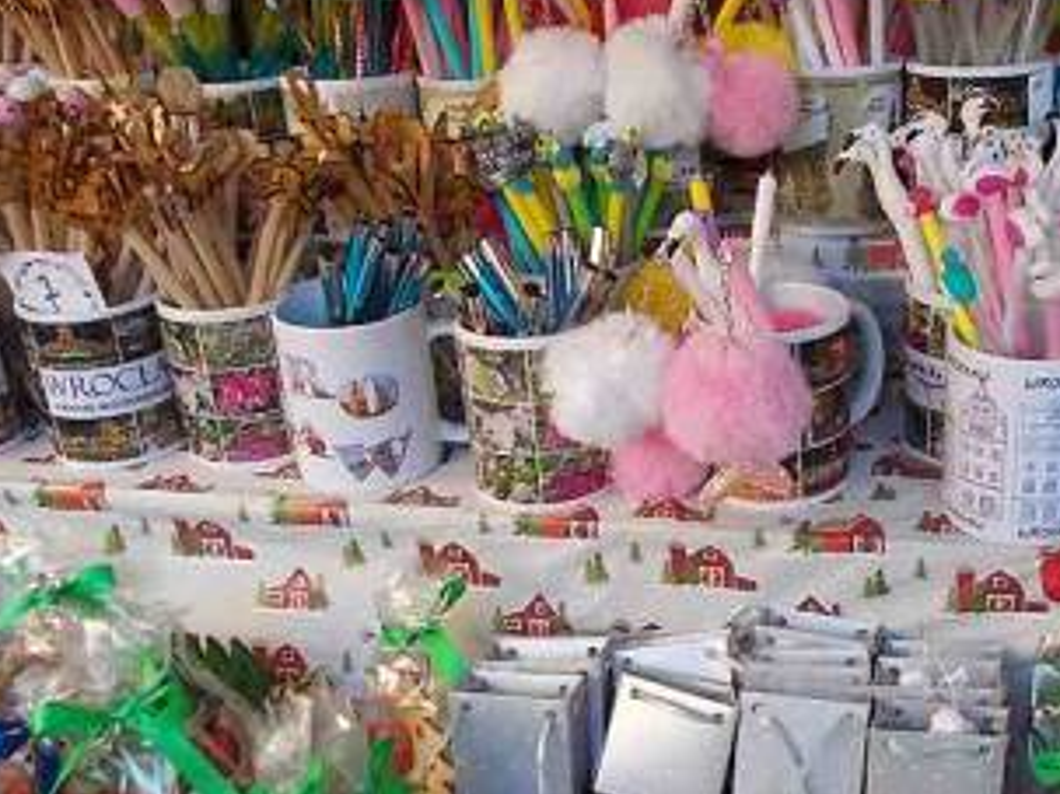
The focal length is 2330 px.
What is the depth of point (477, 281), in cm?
113.2
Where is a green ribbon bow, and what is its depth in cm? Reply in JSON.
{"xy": [155, 732], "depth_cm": 108.8}
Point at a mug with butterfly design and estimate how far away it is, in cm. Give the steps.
Pixel: (362, 397)
Opposite edges: (306, 285), (404, 487)
Size in pixels = sqrt((404 - 306)**2 + (487 - 285)**2) = 225 px
Physical size ~ 11.3 cm
Depth = focal length * physical size / size in pixels = 2330 * 11.3 / 225 = 117.0 cm
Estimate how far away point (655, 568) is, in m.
1.17
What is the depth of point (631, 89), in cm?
115.9
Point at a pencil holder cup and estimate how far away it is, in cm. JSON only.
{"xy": [1037, 445], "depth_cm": 108.7}
